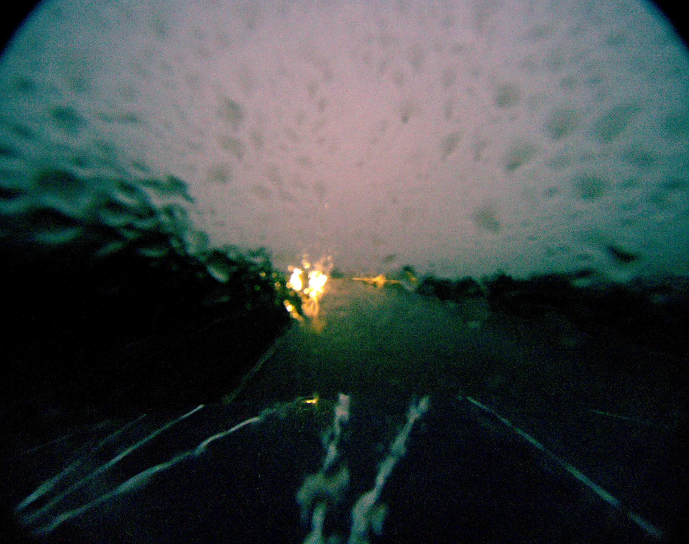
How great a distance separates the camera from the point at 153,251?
606cm

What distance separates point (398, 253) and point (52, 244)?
7.96m

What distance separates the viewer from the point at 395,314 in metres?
9.13

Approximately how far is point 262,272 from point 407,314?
2298 centimetres

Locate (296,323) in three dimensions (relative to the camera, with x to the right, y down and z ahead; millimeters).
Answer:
(-1707, 1670, 8307)

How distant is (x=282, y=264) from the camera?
31.5m

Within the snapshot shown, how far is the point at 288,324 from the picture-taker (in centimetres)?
845

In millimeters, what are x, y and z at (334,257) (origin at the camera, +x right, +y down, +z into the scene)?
(-147, -214, 3075)

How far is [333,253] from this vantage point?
9.58ft

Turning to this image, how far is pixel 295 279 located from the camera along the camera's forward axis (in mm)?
64836

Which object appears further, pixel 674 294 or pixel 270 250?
pixel 674 294

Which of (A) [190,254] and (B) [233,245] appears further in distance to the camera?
(B) [233,245]

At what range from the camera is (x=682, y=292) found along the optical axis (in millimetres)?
40311

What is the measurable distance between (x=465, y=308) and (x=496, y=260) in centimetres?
837

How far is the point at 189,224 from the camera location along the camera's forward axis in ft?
28.2

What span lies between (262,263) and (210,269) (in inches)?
605

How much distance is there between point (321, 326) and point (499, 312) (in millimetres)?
6745

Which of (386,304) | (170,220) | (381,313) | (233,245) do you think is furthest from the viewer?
(233,245)

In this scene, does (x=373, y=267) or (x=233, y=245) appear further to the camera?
(x=233, y=245)

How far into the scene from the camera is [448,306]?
10616 mm

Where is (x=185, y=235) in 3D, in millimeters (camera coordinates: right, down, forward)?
(-5320, -1294, 8031)

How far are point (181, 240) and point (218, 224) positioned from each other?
126 inches

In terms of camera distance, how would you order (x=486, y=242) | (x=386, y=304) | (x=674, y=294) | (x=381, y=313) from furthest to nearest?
(x=674, y=294) → (x=386, y=304) → (x=381, y=313) → (x=486, y=242)
